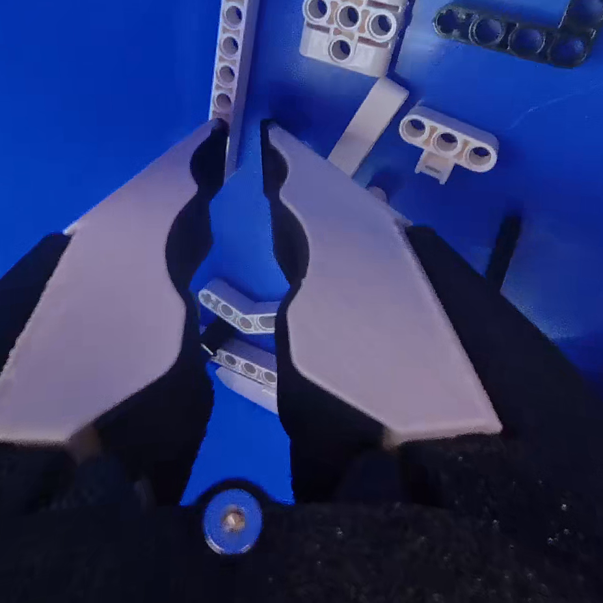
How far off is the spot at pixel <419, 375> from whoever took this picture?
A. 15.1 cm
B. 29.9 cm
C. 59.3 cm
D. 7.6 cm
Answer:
D
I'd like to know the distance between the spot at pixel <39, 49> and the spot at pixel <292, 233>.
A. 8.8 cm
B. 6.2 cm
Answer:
B
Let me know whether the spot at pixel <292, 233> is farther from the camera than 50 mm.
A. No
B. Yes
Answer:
B
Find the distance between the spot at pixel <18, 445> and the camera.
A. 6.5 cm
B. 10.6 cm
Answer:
A
